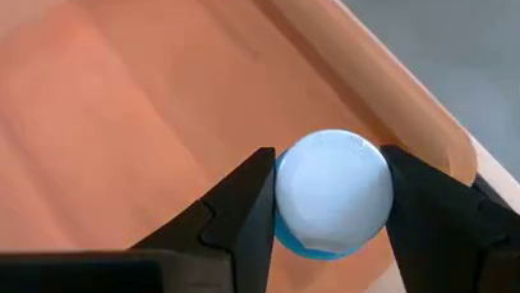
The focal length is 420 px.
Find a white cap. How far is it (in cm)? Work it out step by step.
Position in the image: (332, 179)
Endpoints: (307, 136), (361, 244)
Span in the image = sqrt((361 - 307)^2 + (244 - 136)^2) = 121 px
Physical span: about 2.6 cm
Distance from the camera = focal length * physical span / span in the image = 420 * 2.6 / 121 = 9.0 cm
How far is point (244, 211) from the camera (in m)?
0.070
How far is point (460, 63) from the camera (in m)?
1.232
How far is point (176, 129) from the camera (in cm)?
24.5
